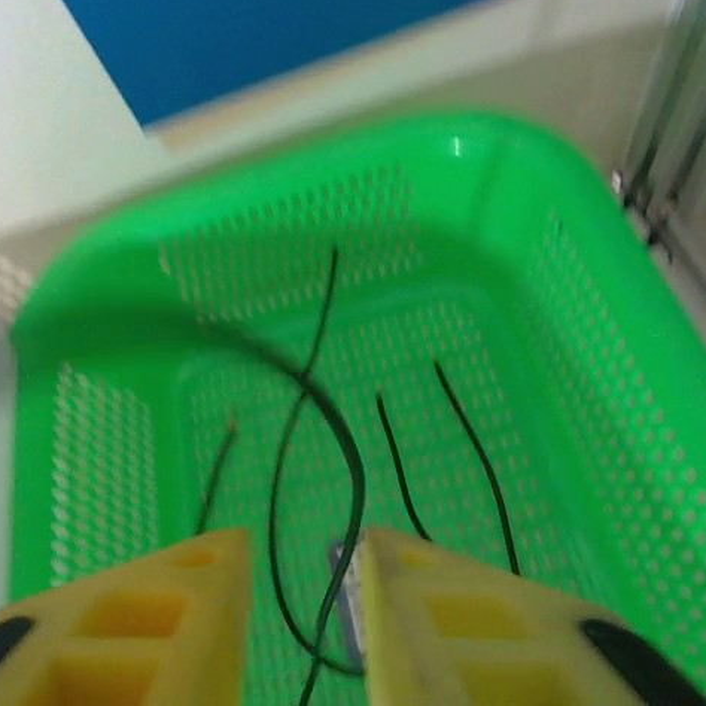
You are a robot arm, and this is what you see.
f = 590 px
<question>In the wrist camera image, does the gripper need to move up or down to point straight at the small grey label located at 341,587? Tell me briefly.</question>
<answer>Down from the camera's view.</answer>
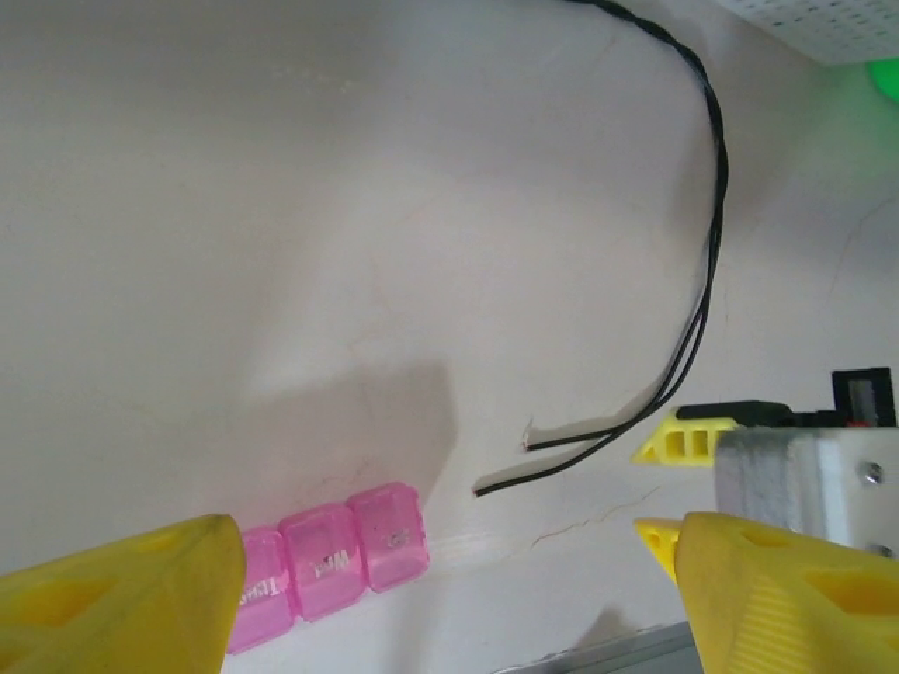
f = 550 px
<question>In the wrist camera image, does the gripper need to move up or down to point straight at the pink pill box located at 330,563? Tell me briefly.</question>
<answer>Down from the camera's view.</answer>
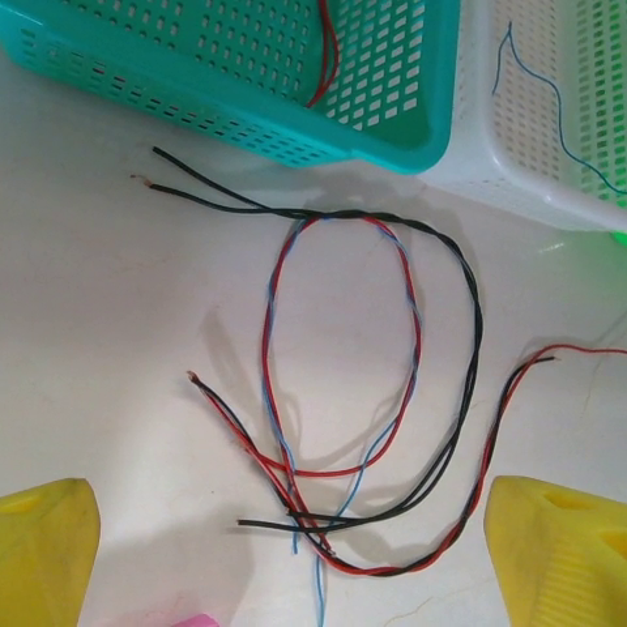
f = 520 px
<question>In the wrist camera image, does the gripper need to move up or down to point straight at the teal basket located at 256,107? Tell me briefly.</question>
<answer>Up from the camera's view.</answer>
